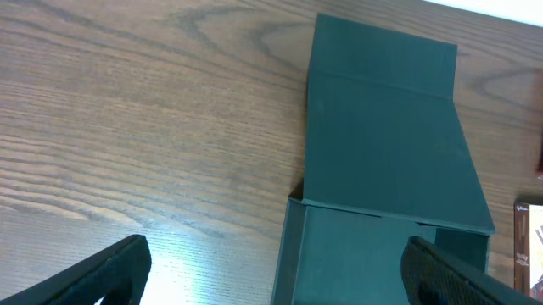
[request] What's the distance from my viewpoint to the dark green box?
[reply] roughly 11.6 inches
